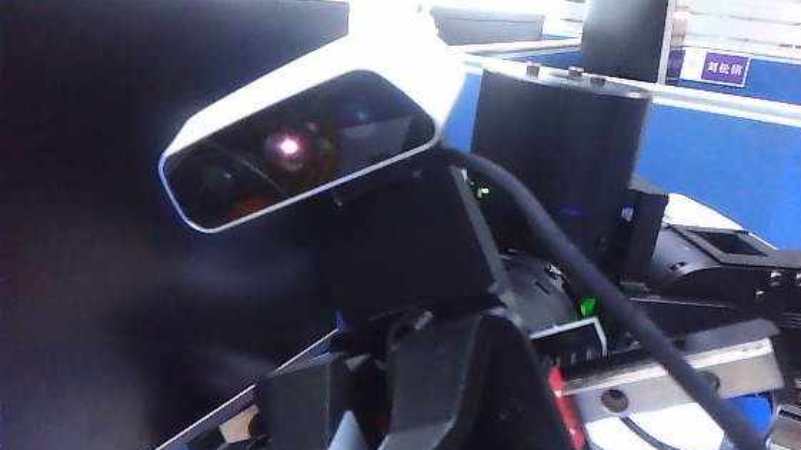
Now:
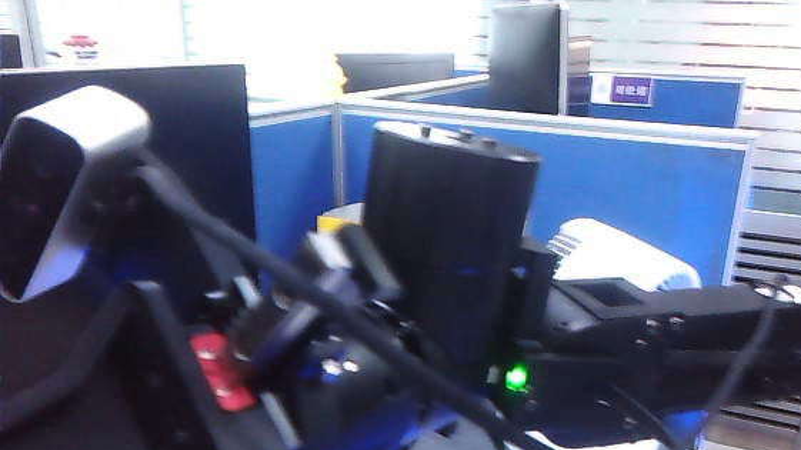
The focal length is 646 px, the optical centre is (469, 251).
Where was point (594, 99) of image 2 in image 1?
[684, 75]
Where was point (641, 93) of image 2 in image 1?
[736, 72]
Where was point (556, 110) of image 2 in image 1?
[654, 79]
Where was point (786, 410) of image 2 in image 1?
out of view
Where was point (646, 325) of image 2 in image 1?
moved
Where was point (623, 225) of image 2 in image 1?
[714, 205]
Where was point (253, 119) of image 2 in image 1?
hidden
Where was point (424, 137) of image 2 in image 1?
moved
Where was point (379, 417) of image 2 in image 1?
moved
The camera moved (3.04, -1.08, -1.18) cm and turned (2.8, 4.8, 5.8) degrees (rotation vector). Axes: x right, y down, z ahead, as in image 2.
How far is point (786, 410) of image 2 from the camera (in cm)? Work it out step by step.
Match in image 1: out of view, so can't triangulate
Estimated depth ≈ 210.5 cm
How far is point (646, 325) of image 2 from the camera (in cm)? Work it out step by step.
Match in image 1: it moved, so can't triangulate
Estimated depth ≈ 26.4 cm
